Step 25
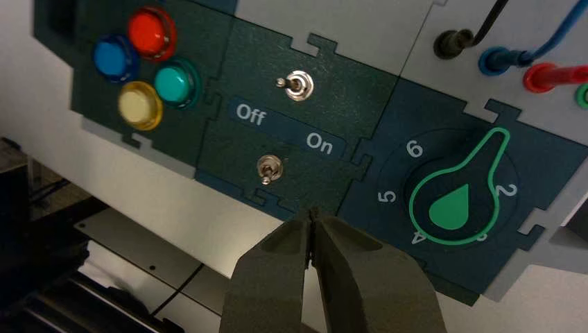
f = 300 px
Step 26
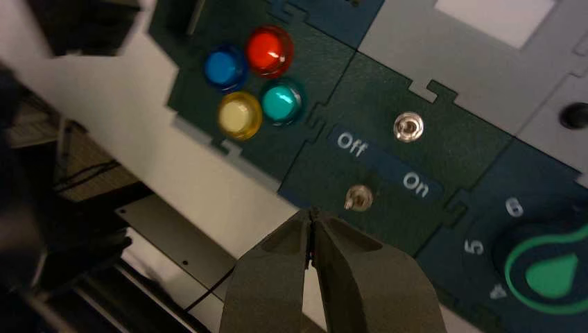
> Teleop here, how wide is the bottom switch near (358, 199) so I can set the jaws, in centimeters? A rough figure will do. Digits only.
2
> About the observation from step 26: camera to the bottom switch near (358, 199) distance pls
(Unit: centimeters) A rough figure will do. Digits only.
19
